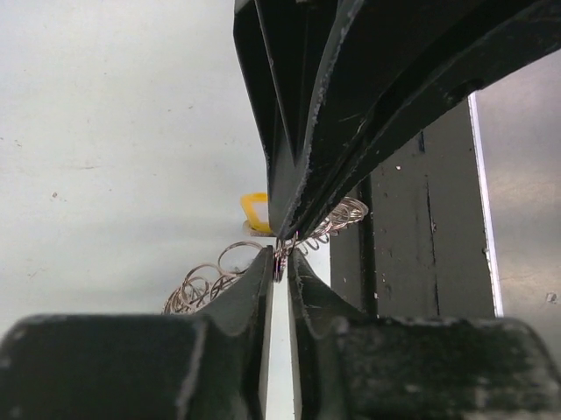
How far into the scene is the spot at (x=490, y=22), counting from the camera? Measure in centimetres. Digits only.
6.0
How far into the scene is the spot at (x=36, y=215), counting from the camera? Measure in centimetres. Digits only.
29.5
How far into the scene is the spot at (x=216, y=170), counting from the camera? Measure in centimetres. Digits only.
32.4
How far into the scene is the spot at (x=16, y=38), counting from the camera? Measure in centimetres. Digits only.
32.6
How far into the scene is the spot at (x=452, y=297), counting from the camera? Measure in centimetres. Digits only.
32.2
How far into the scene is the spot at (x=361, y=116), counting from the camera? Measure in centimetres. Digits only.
8.2
